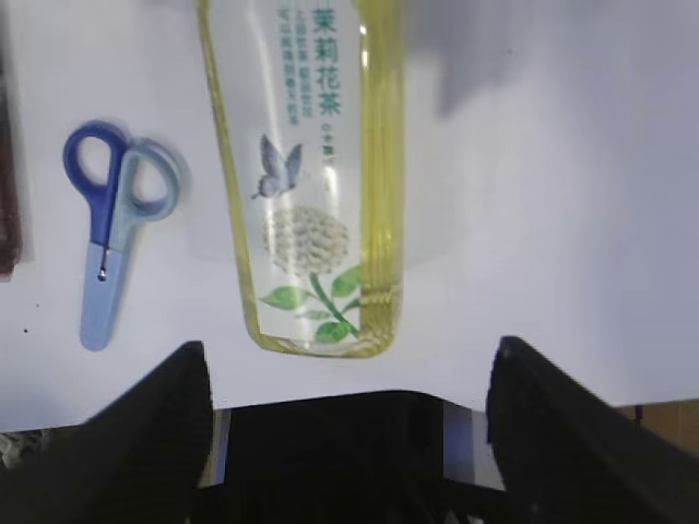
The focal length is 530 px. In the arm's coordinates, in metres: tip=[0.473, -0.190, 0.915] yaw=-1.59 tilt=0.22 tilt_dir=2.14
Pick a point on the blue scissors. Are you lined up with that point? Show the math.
Blue scissors: pixel (117, 212)
Spot straight below the gripper: (379, 218)
Error right in the image ≈ -0.121 m
Error up in the image ≈ -0.032 m
Image right, in the arm's axes = (cos(yaw), sin(yaw)) = (cos(-1.59), sin(-1.59)) = (-0.019, -1.000)
Image up, in the arm's axes = (-sin(yaw), cos(yaw)) = (1.000, -0.019)
Move = error right * image right + error up * image up = -0.121 * (-0.019, -1.000) + (-0.032) * (1.000, -0.019) = (-0.030, 0.122) m
Target = tip + move = (0.473, -0.190) + (-0.030, 0.122) = (0.443, -0.068) m
Length of the move = sqrt((-0.030)^2 + 0.122^2) = 0.126 m
Lined up (within 0.02 m)? 0.126 >= 0.02, so no
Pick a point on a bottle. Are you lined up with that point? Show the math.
Bottle: pixel (304, 71)
Spot straight below the gripper: (379, 218)
Error right in the image ≈ -0.022 m
Error up in the image ≈ 0.047 m
Image right, in the arm's axes = (cos(yaw), sin(yaw)) = (cos(-1.59), sin(-1.59)) = (-0.019, -1.000)
Image up, in the arm's axes = (-sin(yaw), cos(yaw)) = (1.000, -0.019)
Move = error right * image right + error up * image up = -0.022 * (-0.019, -1.000) + 0.047 * (1.000, -0.019) = (0.047, 0.021) m
Target = tip + move = (0.473, -0.190) + (0.047, 0.021) = (0.520, -0.169) m
Length of the move = sqrt(0.047^2 + 0.021^2) = 0.051 m
Lined up (within 0.02 m)? 0.051 >= 0.02, so no
